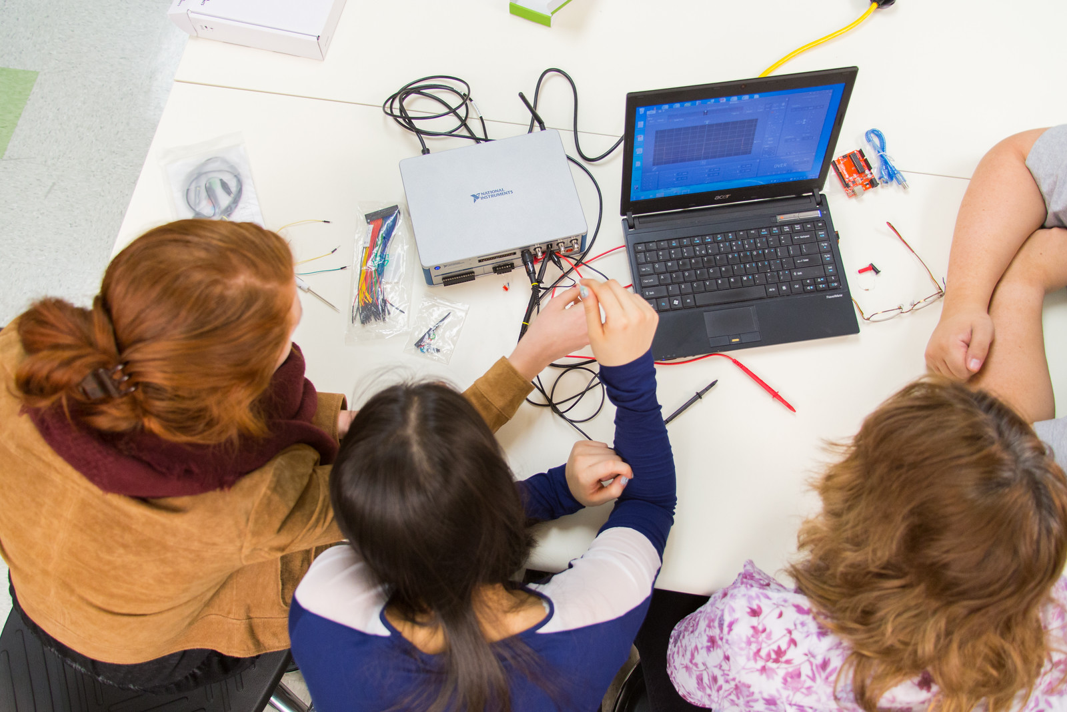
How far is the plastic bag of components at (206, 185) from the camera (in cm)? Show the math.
Edges: (237, 132), (260, 226)
Actual span ~ 17.0 cm
Span in pixels = sqrt((260 - 237)**2 + (226 - 132)**2) = 97 px
Focal length ~ 600 px
Distance from the camera = focal length * actual span / span in pixels = 600 * 17.0 / 97 = 105.2 cm
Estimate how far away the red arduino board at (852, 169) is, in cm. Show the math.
Edges: (840, 155), (861, 194)
Actual span ~ 7.8 cm
Span in pixels = sqrt((861 - 840)**2 + (194 - 155)**2) = 44 px
Distance from the camera = focal length * actual span / span in pixels = 600 * 7.8 / 44 = 106.4 cm
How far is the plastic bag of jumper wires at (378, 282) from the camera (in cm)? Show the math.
Edges: (387, 206), (376, 340)
Actual span ~ 22.7 cm
Span in pixels = sqrt((387 - 376)**2 + (340 - 206)**2) = 134 px
Distance from the camera = focal length * actual span / span in pixels = 600 * 22.7 / 134 = 101.6 cm
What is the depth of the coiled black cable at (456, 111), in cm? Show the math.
Edges: (383, 112), (470, 90)
Actual span ~ 16.5 cm
Span in pixels = sqrt((470 - 383)**2 + (112 - 90)**2) = 90 px
Distance from the camera = focal length * actual span / span in pixels = 600 * 16.5 / 90 = 110.0 cm
